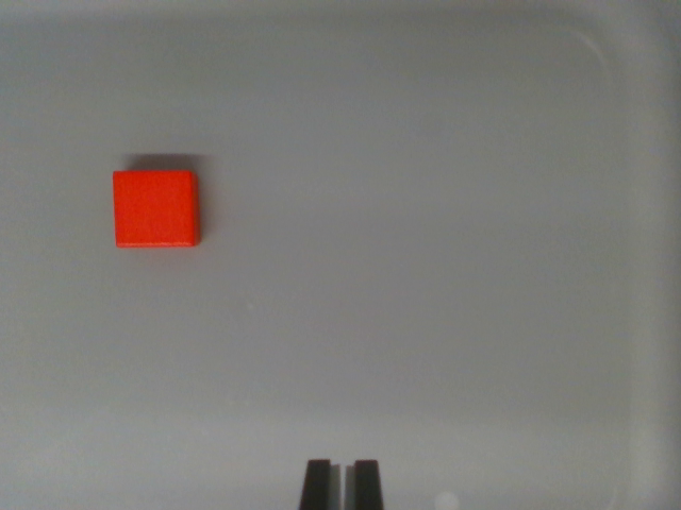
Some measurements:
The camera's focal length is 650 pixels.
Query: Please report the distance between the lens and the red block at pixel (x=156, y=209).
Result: 37.6 cm from the camera.
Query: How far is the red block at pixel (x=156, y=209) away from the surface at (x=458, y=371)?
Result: The distance is about 20.9 cm.
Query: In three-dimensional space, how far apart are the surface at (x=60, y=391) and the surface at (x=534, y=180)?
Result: 32.0 cm
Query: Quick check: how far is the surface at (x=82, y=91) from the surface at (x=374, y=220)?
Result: That's roughly 19.0 cm.
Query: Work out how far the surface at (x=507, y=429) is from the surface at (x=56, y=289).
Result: ~29.2 cm
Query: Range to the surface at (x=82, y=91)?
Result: Roughly 38.9 cm from the viewpoint.
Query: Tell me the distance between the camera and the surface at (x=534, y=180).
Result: The camera is 40.6 cm from the surface at (x=534, y=180).
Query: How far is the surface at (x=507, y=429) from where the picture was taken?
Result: The surface at (x=507, y=429) sits about 41.6 cm away.
